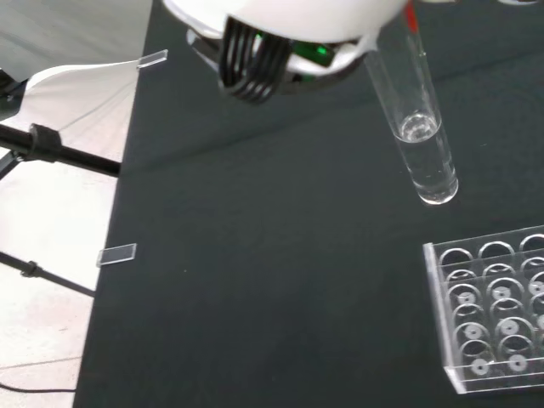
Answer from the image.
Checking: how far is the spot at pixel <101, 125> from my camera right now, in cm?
Maybe 158.4 cm.
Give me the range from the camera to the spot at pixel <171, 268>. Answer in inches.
Around 20.1 in.
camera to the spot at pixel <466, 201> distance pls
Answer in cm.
Approximately 42.3 cm.
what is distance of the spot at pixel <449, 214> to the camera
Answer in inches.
Approximately 16.7 in.
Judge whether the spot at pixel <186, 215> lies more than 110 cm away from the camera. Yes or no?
no
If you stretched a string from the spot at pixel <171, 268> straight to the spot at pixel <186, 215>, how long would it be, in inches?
Somewhere around 2.3 in.
